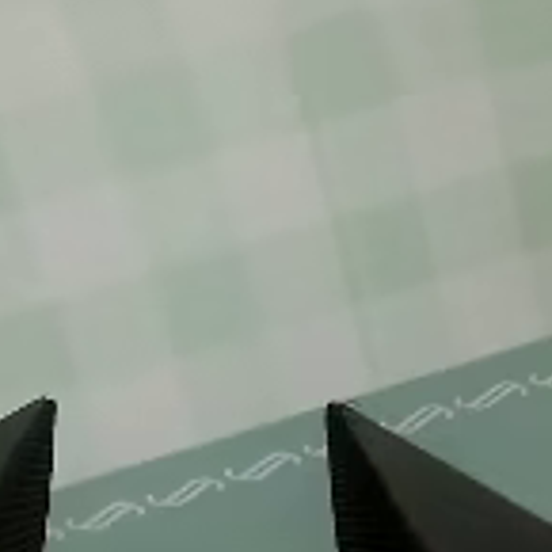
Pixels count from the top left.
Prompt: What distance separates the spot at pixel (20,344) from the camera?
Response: Approximately 35.1 cm.

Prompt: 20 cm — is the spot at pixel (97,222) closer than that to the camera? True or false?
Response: False.

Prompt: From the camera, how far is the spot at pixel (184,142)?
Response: Approximately 35.7 cm.

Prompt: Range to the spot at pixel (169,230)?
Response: Approximately 35.9 cm.

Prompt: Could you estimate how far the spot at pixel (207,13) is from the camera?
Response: Approximately 35.3 cm.

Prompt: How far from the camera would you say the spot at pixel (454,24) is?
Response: Approximately 37.8 cm.

